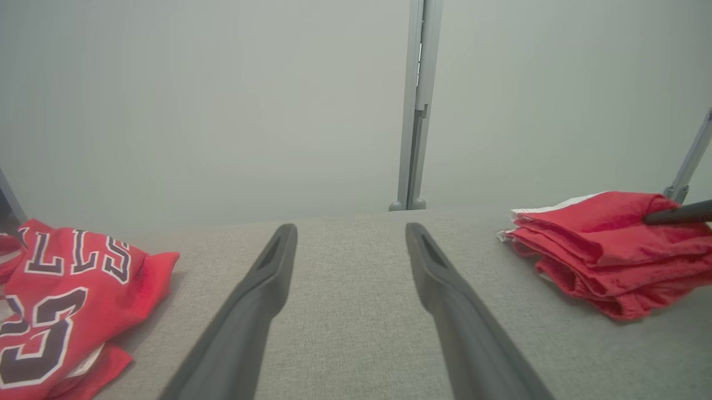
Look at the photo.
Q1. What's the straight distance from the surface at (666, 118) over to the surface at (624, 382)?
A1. 1.078 m.

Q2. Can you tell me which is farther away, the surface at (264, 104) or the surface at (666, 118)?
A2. The surface at (666, 118).

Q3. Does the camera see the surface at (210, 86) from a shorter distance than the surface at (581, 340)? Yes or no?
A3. No.

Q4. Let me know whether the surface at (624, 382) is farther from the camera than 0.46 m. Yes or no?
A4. No.

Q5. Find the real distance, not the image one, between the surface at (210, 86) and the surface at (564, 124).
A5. 0.934 m.

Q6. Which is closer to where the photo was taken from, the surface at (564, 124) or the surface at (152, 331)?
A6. The surface at (152, 331).

